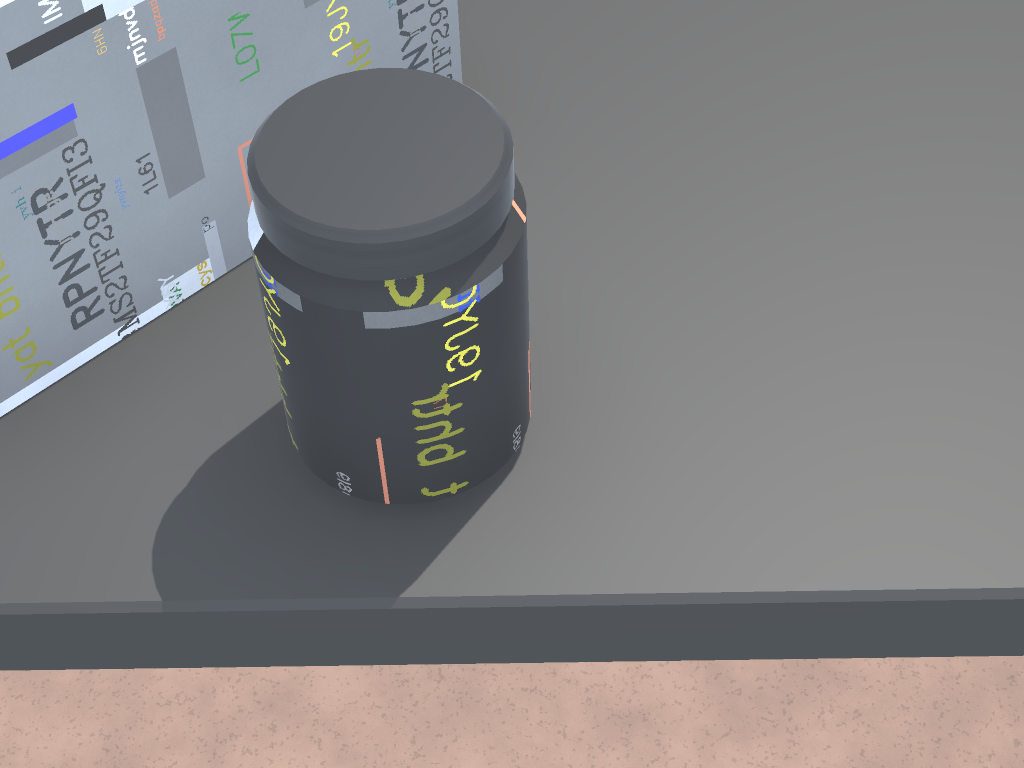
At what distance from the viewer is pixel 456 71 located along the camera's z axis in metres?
0.482

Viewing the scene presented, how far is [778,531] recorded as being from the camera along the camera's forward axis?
39.0cm

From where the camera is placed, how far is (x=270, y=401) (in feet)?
1.388

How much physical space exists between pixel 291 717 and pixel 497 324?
2.798 ft

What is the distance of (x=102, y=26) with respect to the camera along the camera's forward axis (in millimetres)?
375

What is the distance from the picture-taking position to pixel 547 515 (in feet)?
1.297

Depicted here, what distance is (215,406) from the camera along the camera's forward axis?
42.2 cm

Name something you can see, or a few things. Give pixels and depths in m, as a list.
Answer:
- jar [394,281]: 0.339 m

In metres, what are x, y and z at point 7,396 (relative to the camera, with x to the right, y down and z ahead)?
(-0.135, 0.003, 0.418)

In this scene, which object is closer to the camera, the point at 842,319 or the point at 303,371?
the point at 303,371

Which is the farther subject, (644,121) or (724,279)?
(644,121)

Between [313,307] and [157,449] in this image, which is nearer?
[313,307]

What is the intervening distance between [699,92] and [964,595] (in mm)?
200

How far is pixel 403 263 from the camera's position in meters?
0.333

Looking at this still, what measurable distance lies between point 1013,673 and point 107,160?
94.3 centimetres

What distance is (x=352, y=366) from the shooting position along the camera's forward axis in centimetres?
35.4

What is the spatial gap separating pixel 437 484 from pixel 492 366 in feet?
0.123

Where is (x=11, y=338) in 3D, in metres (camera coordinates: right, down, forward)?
(-0.131, -0.012, 0.408)
